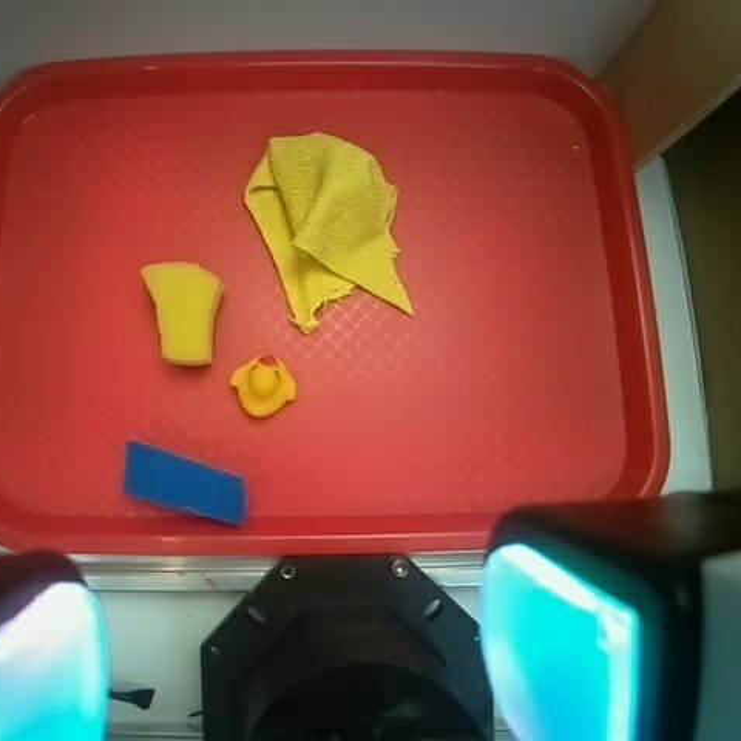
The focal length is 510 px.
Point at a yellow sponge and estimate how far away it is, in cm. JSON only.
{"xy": [186, 314], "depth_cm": 27.3}
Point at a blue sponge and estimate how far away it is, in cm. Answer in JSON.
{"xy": [186, 480], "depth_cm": 26.9}
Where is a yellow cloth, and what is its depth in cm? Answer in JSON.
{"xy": [324, 226], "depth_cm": 27.0}
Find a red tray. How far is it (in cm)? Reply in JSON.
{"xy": [510, 465], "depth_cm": 29.1}
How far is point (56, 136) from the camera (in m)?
0.31
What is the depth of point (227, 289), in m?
0.30
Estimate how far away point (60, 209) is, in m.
0.30
